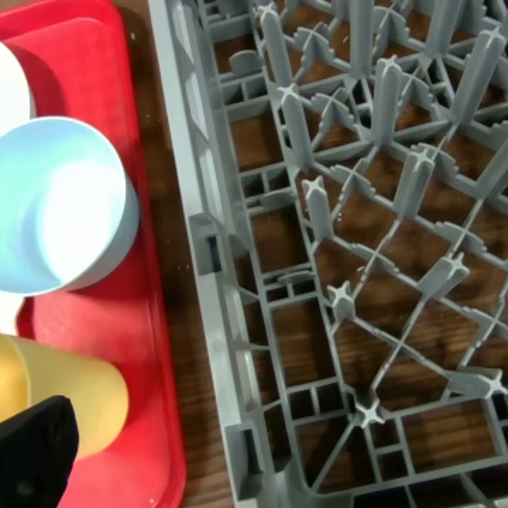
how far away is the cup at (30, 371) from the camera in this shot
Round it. About 21 cm
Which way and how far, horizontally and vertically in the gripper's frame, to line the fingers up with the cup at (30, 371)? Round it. Left by 12 cm, then down by 6 cm
